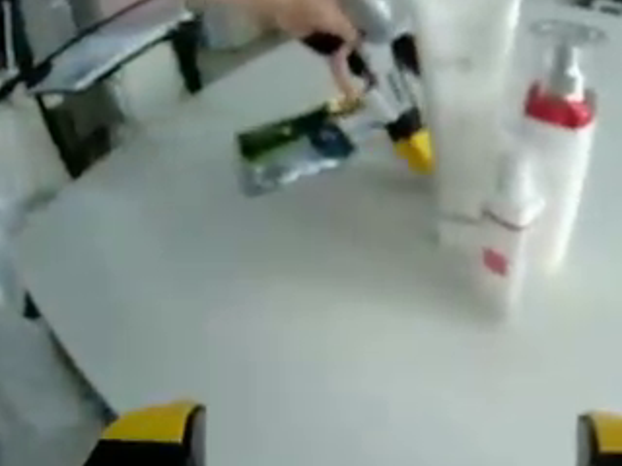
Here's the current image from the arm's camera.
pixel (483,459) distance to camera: 0.176 m
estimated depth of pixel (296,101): 0.552 m
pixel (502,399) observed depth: 0.197 m
